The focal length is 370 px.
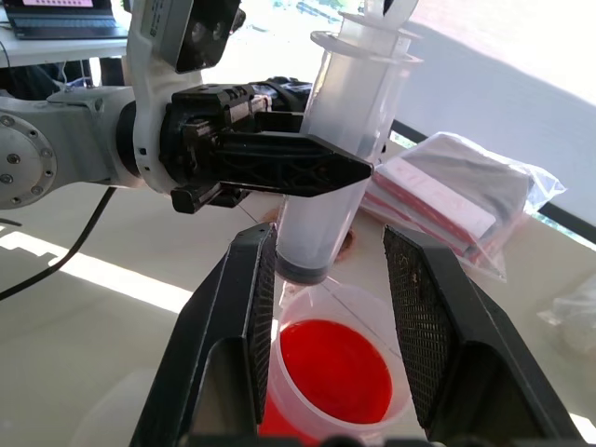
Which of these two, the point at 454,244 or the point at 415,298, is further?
the point at 454,244

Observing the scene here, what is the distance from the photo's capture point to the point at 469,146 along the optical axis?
2.073 feet

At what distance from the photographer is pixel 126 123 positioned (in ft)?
0.654

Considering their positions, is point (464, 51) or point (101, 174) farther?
point (464, 51)

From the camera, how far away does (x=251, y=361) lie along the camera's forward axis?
0.204 ft

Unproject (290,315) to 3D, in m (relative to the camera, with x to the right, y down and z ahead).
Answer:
(-0.004, 0.066, 0.259)

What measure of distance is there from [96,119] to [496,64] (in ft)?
2.901

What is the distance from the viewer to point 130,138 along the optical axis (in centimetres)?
19.8

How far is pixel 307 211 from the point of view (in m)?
0.191

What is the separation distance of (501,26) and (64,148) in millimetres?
906

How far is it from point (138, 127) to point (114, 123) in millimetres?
37

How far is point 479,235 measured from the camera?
0.439 meters

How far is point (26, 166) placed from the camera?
0.192 meters

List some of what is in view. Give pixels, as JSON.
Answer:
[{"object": "bright red liquid", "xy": [335, 372]}]

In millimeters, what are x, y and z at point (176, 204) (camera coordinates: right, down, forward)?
(-58, -8, 181)

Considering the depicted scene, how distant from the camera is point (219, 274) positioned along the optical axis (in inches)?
2.77

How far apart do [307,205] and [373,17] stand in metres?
0.088
